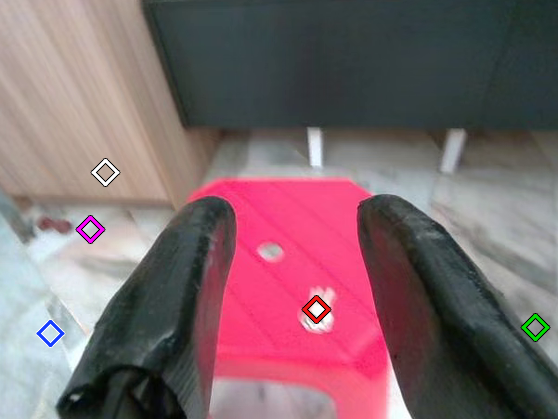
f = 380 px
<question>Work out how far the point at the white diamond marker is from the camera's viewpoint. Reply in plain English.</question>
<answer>Roughly 1014 mm.</answer>
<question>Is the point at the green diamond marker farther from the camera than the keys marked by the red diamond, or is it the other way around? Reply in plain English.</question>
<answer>That's the point at the green diamond marker.</answer>
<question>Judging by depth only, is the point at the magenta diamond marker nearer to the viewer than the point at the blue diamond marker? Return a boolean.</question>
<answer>false</answer>
